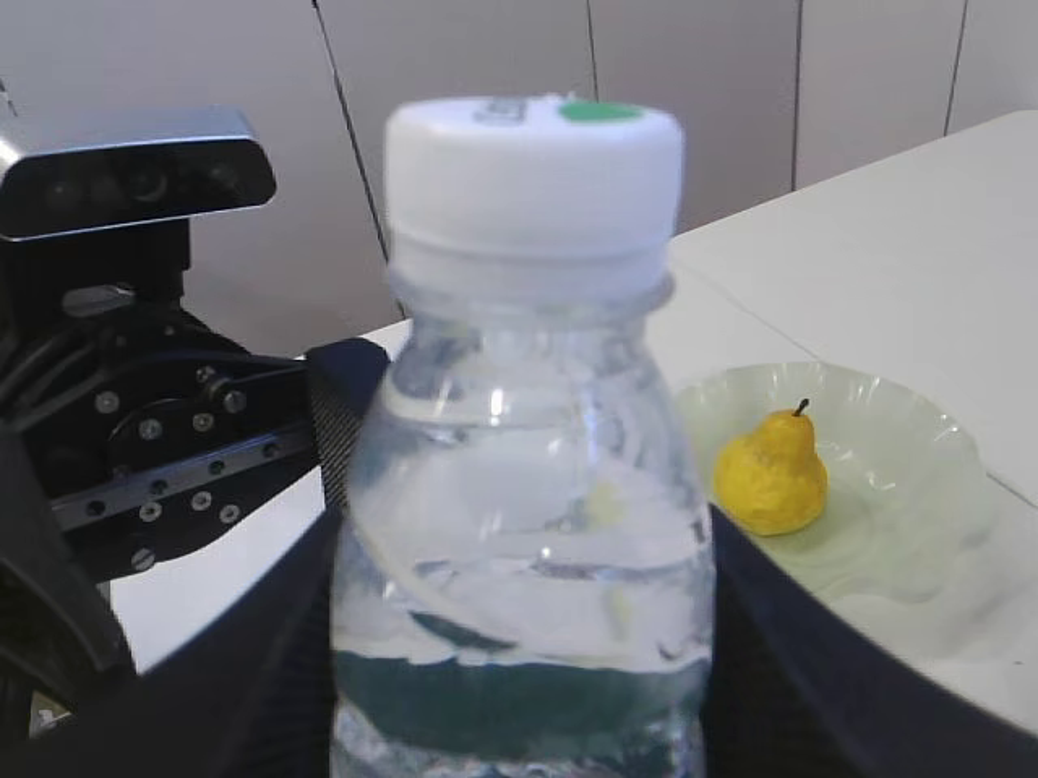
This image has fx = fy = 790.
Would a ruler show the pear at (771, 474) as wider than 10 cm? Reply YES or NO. NO.
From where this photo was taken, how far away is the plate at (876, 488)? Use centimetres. Approximately 59.5 cm.
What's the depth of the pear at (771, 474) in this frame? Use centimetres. Approximately 54.7 cm.
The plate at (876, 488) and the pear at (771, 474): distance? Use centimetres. Approximately 10.6 cm.
